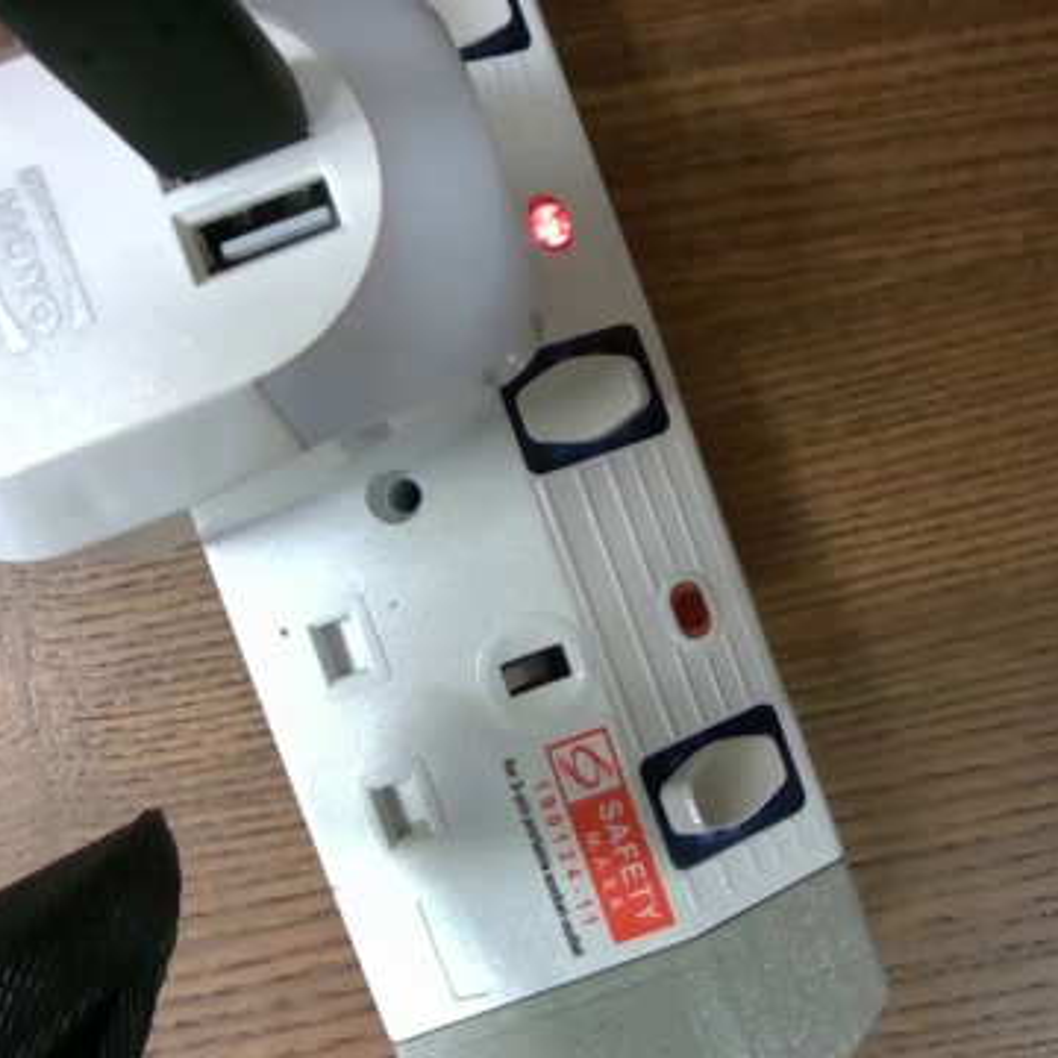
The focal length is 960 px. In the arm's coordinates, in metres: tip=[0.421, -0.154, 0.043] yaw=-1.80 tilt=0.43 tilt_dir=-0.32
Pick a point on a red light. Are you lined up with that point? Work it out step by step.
Red light: at (551, 224)
Spot straight below the gripper: (628, 798)
Offset right in the image ≈ -0.010 m
Offset up in the image ≈ 0.073 m
Image right, in the arm's axes = (cos(yaw), sin(yaw)) = (cos(-1.80), sin(-1.80)) = (-0.227, -0.974)
Image up, in the arm's axes = (-sin(yaw), cos(yaw)) = (0.974, -0.227)
Move = offset right × image right + offset up × image up = -0.010 × (-0.227, -0.974) + 0.073 × (0.974, -0.227) = (0.073, -0.007) m
Target = tip + move = (0.421, -0.154) + (0.073, -0.007) = (0.494, -0.161) m
Distance to move = √(0.073² + (-0.007)²) = 0.073 m
Lined up (within 0.02 m)? 0.073 ≥ 0.02, so no
